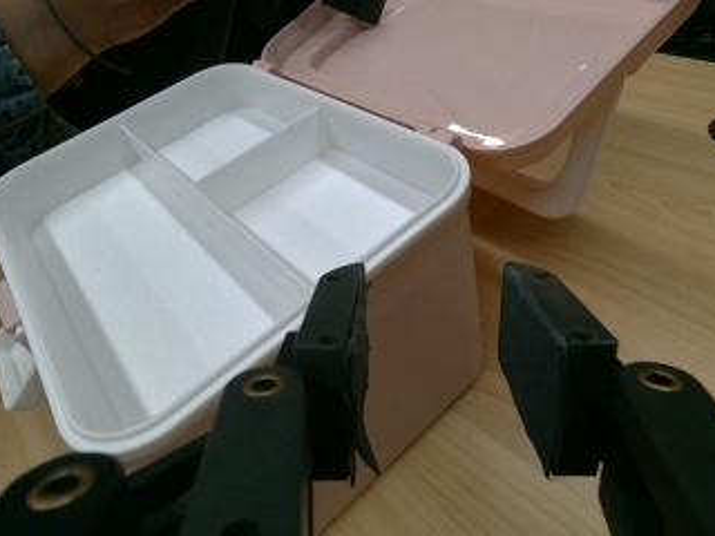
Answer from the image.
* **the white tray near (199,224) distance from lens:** 23 cm
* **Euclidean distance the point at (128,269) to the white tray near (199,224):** 4 cm
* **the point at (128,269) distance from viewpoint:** 23 cm
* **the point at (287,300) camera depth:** 19 cm
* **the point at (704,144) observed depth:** 33 cm
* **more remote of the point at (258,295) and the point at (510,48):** the point at (510,48)
